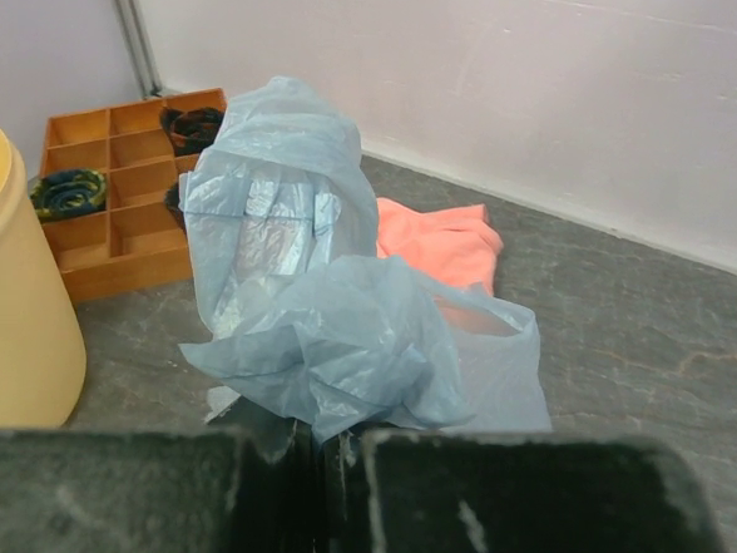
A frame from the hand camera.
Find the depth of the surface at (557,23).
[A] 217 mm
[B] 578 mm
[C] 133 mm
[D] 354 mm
B
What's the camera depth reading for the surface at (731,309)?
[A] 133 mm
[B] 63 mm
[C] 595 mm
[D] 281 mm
C
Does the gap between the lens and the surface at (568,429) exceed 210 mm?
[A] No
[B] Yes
B
